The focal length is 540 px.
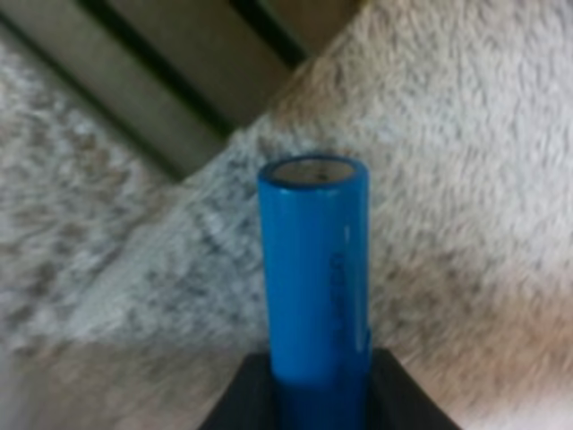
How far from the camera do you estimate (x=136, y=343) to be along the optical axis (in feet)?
0.352

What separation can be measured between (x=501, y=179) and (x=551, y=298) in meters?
0.028

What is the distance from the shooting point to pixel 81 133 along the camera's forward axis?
0.090m

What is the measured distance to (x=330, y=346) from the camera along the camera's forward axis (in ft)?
0.241

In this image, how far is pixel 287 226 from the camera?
0.069 meters

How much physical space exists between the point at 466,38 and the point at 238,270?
0.181 feet

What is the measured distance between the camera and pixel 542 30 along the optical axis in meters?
0.087

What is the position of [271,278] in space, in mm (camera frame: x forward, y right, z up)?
(74, -4, -7)

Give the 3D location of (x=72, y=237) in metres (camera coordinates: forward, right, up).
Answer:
(0.098, -0.040, -0.002)

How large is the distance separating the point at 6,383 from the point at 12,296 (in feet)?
0.066

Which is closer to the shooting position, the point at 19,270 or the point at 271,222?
the point at 271,222

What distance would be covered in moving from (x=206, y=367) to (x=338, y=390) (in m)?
0.042

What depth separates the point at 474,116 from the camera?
0.304ft

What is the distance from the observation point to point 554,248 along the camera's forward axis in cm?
10.3

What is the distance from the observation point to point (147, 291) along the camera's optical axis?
102mm

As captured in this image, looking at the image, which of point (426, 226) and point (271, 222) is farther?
point (426, 226)

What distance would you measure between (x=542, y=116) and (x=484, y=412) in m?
0.065

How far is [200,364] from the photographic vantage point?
0.110m

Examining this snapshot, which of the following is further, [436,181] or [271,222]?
[436,181]

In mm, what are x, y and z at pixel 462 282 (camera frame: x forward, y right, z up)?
(106, 32, -11)

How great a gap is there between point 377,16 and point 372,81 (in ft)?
0.033
